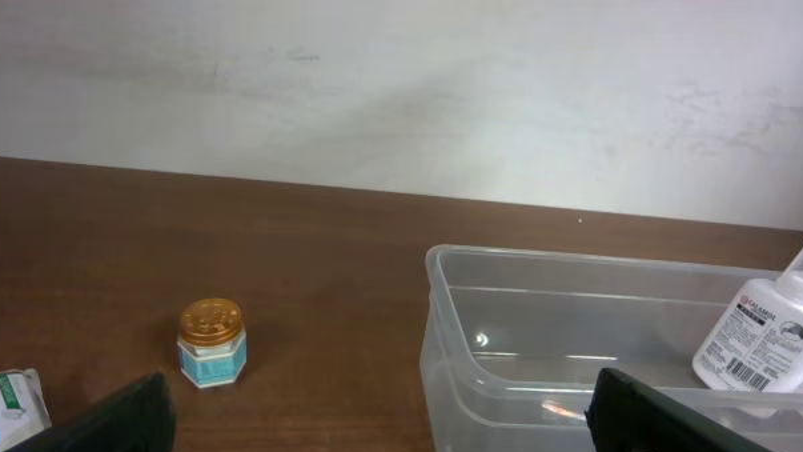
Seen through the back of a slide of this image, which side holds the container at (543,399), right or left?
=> left
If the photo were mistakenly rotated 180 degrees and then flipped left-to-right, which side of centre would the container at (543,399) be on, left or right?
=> right
